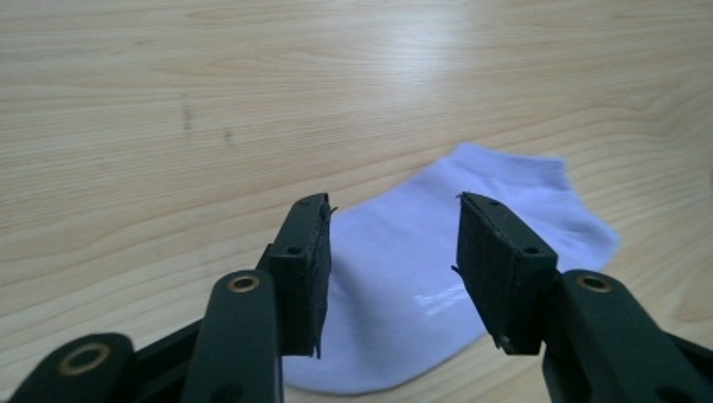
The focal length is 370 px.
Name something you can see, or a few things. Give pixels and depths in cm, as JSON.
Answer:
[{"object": "sock", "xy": [528, 193], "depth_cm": 20.0}]

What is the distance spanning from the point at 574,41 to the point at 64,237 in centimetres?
37.3

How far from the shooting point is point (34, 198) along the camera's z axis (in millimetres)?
170

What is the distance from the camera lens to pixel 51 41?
0.23 meters

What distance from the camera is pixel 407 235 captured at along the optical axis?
0.18m

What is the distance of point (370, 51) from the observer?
26.0cm

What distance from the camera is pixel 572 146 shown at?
0.23 meters

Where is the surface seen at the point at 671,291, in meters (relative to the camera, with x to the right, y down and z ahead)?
(0.162, 0.046, 0.186)

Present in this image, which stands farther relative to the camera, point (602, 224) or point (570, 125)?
point (570, 125)

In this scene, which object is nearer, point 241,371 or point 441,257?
point 241,371

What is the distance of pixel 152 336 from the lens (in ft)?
0.48

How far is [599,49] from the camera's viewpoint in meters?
0.30

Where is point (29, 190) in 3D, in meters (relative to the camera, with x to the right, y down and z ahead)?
(-0.155, -0.005, 0.171)

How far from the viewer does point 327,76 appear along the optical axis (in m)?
0.24

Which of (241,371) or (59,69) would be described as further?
(59,69)

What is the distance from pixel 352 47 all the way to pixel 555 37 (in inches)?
6.91

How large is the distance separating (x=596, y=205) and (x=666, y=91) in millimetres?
151

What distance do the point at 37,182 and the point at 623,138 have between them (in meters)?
0.34
